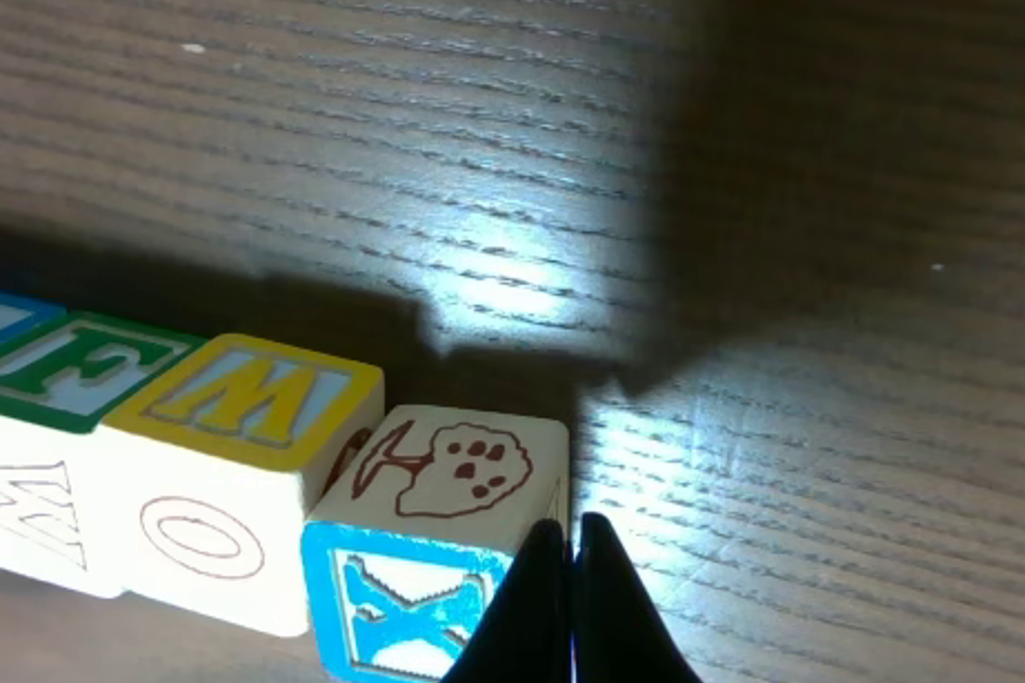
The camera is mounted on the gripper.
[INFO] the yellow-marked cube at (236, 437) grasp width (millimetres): 30
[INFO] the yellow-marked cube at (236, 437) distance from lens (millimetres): 98
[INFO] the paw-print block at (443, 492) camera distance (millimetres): 99
